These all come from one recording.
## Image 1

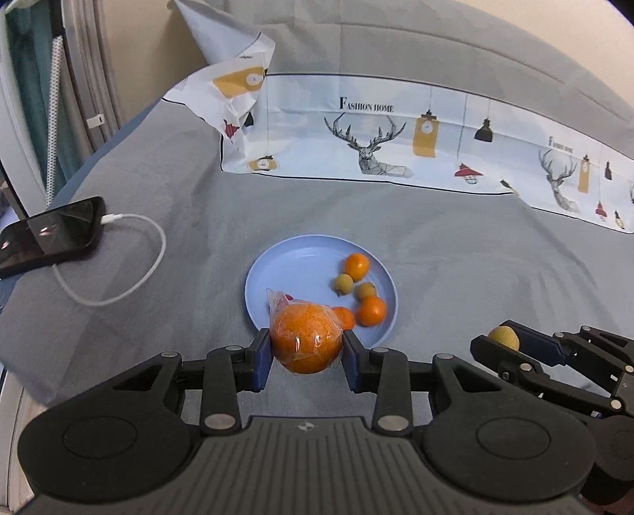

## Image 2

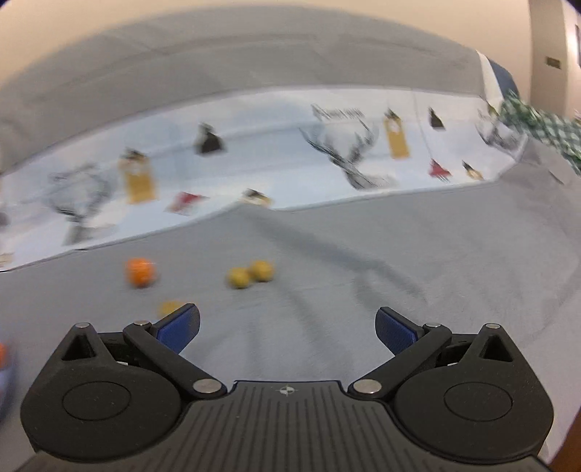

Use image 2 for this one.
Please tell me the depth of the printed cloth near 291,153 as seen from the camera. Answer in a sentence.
Looking through the camera, the printed cloth near 291,153 is about 0.562 metres away.
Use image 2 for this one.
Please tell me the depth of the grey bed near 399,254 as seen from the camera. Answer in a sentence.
The z-distance from the camera to the grey bed near 399,254 is 0.359 metres.
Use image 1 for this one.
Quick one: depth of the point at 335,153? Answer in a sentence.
Measured from the camera, the point at 335,153 is 0.633 metres away.
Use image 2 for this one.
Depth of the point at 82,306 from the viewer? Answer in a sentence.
The z-distance from the camera to the point at 82,306 is 0.289 metres.
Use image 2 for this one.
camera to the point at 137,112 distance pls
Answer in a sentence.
The point at 137,112 lies at roughly 0.445 metres from the camera.
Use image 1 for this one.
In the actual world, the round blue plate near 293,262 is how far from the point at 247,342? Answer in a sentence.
distance from the round blue plate near 293,262 to the point at 247,342 is roughly 0.136 metres
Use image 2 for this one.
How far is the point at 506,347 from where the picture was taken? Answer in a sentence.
The range from the camera to the point at 506,347 is 0.063 metres.
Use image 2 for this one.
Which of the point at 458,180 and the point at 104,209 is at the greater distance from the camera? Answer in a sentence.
Of the point at 458,180 and the point at 104,209, the one farther from the camera is the point at 458,180.
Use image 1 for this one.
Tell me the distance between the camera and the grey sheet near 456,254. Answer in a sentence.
The grey sheet near 456,254 is at a depth of 0.464 metres.
